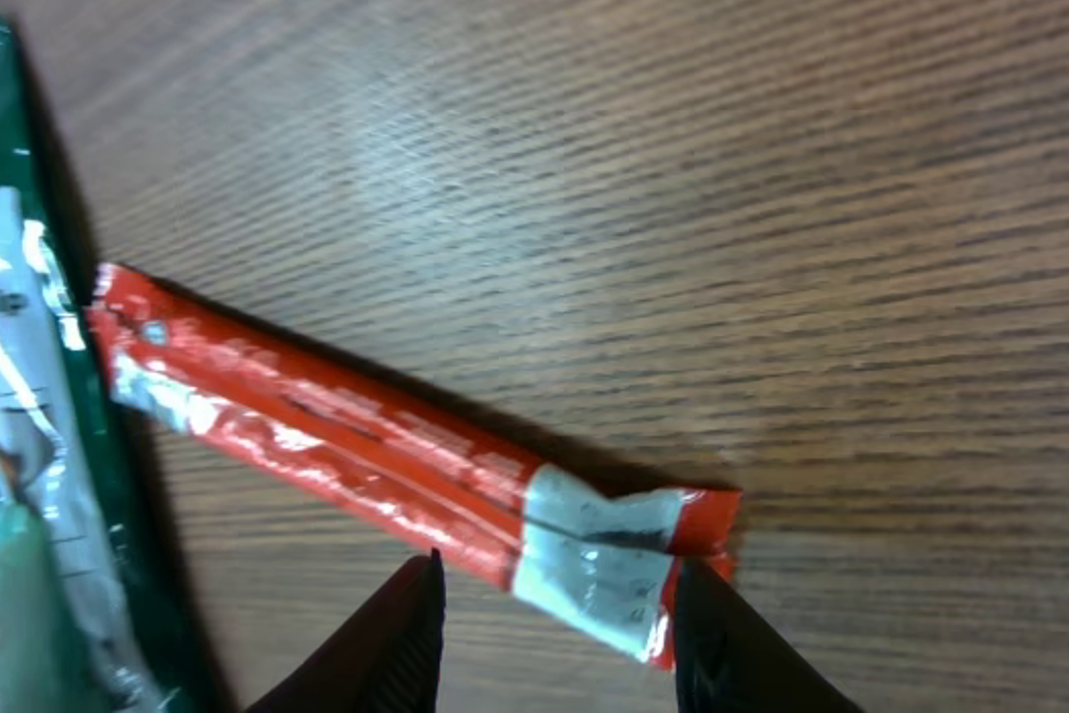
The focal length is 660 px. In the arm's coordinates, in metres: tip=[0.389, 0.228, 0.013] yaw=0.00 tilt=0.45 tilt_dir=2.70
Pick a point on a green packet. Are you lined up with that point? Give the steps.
Green packet: pixel (19, 441)
Where the gripper would land: (601, 527)
Gap right in the picture ~ -0.153 m
Gap up in the picture ~ -0.007 m, ignoring height (the point only appears above the landing spot because of the viewpoint)
Picture right, in the arm's axes = (cos(yaw), sin(yaw)) = (cos(0.00), sin(0.00)) = (1.000, 0.000)
Picture up, in the arm's axes = (-sin(yaw), cos(yaw)) = (0.000, 1.000)
Move = gap right * picture right + gap up * picture up = -0.153 * (1.000, 0.000) + (-0.007) * (0.000, 1.000) = (-0.153, -0.007) m
Goal = tip + move = (0.389, 0.228) + (-0.153, -0.007) = (0.236, 0.221) m
Distance to move = sqrt((-0.153)**2 + (-0.007)**2) = 0.153 m
Lined up (within 0.02 m)? 0.153 >= 0.02, so no
